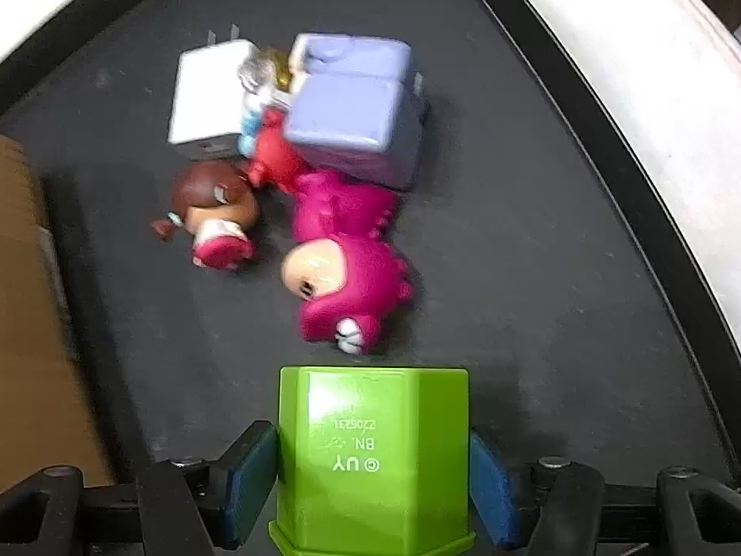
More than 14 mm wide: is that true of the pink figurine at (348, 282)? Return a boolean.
true
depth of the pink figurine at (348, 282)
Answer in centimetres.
17.5 cm
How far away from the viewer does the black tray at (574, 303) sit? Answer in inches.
7.3 in
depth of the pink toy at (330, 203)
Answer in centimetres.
18.7 cm
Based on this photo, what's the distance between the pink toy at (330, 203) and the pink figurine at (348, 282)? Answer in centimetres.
2.9 cm
